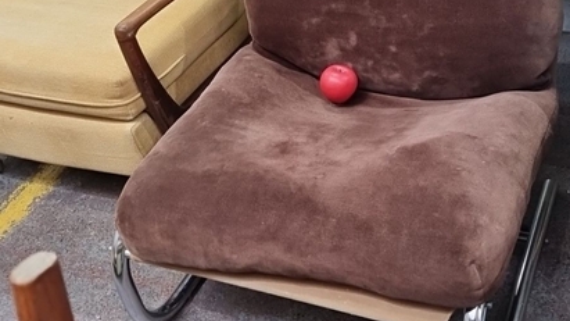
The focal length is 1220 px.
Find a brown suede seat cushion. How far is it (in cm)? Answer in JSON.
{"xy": [339, 185], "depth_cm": 187.3}
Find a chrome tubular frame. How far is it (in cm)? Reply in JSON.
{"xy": [515, 317], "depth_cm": 203.6}
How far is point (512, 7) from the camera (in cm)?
203.8
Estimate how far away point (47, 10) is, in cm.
250.6
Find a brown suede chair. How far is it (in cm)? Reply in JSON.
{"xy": [408, 46], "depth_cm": 212.6}
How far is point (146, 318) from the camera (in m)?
2.12
